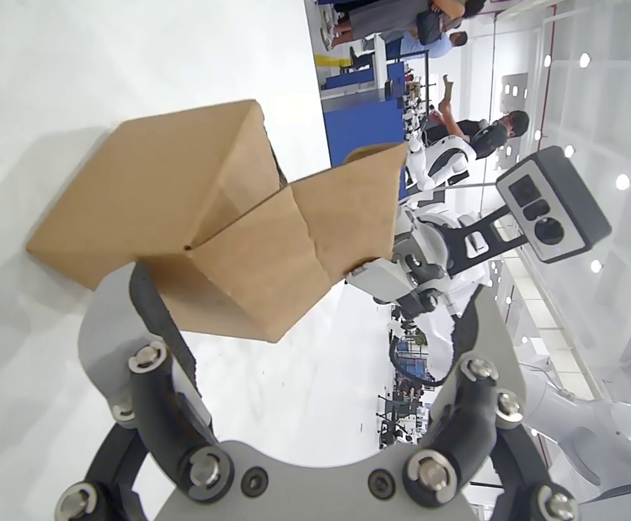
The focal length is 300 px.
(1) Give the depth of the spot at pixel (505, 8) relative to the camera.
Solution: 597 centimeters
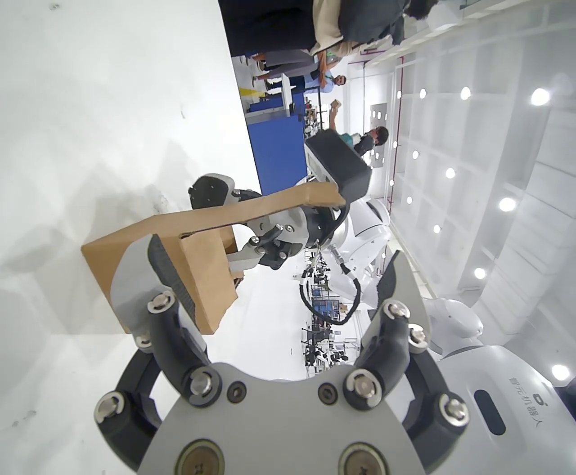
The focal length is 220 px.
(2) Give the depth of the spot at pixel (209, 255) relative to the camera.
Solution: 16 centimeters
